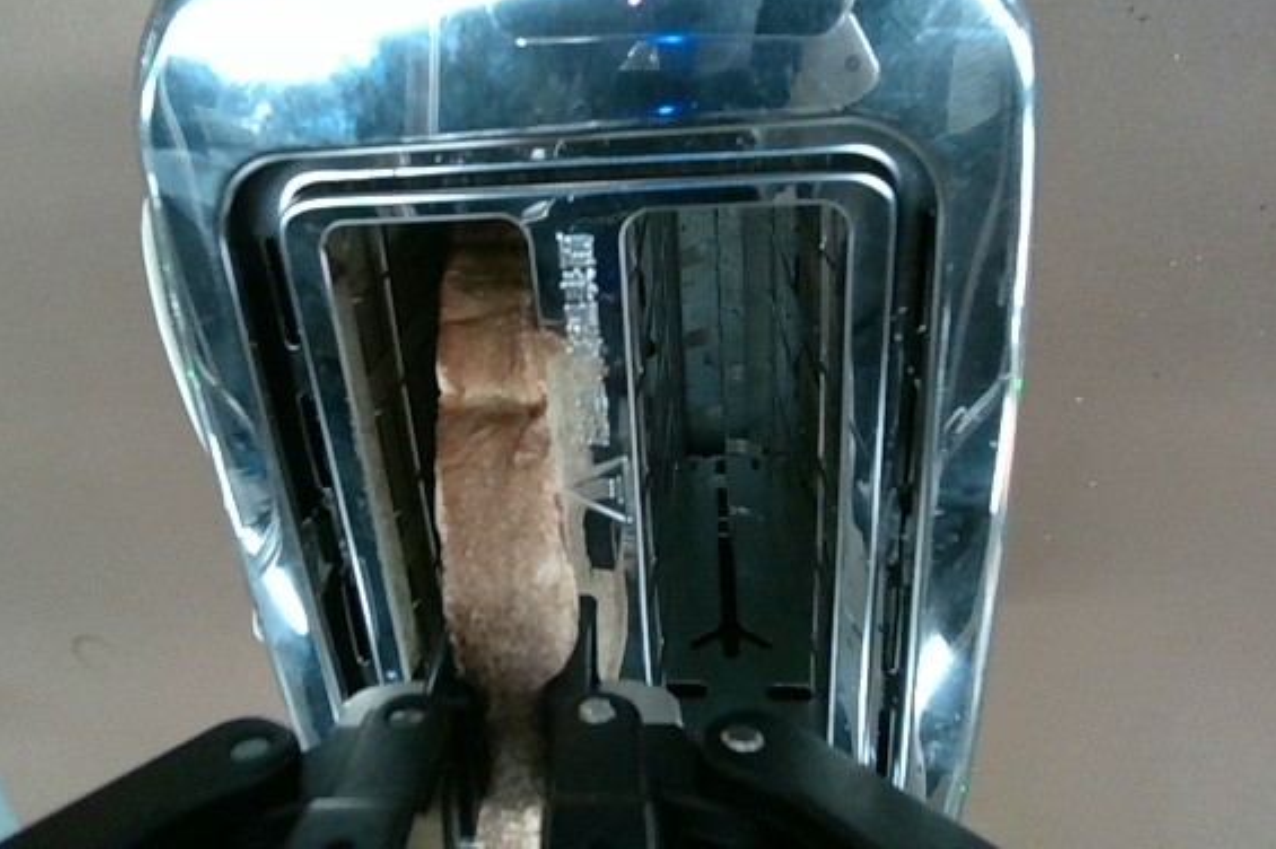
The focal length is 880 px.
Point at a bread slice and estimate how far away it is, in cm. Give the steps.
Pixel: (507, 488)
Opposite edges: (441, 537), (567, 537)
Span in pixels = 567 - 441 = 126 px
Actual span ≈ 1.9 cm
Distance = focal length × actual span / span in pixels = 880 × 1.9 / 126 = 13.3 cm
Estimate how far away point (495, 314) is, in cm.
14.6
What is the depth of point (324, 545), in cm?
17.7
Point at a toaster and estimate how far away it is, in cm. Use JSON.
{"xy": [213, 217], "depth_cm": 14.8}
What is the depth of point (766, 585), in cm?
21.2
